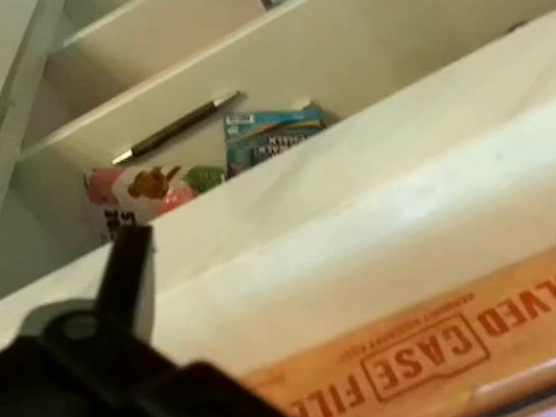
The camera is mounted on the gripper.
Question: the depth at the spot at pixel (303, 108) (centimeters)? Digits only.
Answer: 71.0

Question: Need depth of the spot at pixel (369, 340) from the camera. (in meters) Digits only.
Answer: 0.344

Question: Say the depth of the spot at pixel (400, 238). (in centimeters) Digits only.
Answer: 33.0

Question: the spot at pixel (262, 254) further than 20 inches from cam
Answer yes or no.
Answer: no

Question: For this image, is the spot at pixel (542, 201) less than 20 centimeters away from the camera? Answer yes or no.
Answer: no

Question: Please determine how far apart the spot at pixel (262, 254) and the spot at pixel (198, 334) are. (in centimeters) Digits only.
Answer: 4.9

